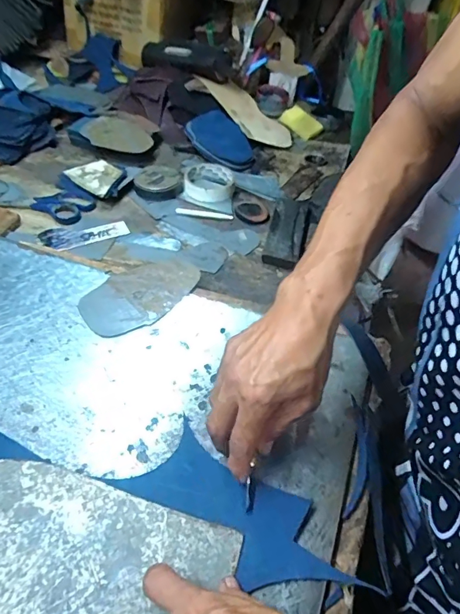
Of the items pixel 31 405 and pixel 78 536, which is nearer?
pixel 78 536

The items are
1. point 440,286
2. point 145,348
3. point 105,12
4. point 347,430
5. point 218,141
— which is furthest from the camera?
point 105,12

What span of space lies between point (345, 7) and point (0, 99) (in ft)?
2.36

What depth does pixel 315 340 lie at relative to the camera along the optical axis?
1.089ft

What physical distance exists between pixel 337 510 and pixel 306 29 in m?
1.40

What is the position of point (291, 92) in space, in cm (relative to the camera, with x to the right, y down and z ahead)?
(14.7, -50.9, 105.1)

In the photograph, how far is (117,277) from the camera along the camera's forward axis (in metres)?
0.55

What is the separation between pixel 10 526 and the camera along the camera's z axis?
1.153ft

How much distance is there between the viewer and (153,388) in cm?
45.1

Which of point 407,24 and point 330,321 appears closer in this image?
point 330,321

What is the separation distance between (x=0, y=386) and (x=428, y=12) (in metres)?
1.06

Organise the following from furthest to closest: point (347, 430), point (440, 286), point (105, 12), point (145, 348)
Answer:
point (105, 12)
point (145, 348)
point (347, 430)
point (440, 286)

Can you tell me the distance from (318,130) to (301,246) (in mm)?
425

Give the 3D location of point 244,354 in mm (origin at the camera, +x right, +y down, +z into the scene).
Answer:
(12, 38, 350)

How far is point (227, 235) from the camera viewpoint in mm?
662

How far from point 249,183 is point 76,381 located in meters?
0.51

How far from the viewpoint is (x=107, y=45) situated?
103.0cm

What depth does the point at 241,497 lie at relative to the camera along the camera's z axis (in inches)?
14.63

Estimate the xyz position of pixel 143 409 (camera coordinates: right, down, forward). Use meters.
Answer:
(-0.085, 0.100, 0.433)

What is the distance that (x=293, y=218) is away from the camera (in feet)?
2.24

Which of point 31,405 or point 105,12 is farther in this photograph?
point 105,12

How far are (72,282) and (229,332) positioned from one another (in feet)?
0.69

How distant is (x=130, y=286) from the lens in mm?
545
